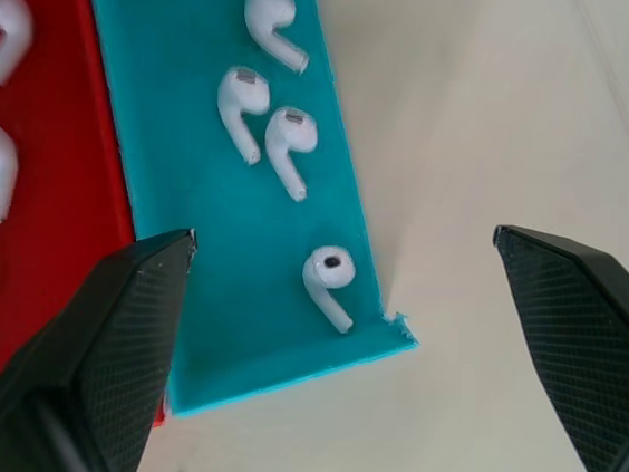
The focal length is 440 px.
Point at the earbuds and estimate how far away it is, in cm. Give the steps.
Position in the image: (329, 280)
Edge pixels: (326, 316), (330, 246)
Size in the image = √((330 − 326)² + (316 − 246)²) = 70 px
Physical size ≈ 2.8 cm
Depth = focal length × physical size ÷ size in the image = 440 × 2.8 ÷ 70 = 17.6 cm
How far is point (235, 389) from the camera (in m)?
0.143
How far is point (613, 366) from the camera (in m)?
0.064
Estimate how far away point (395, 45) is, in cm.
20.8
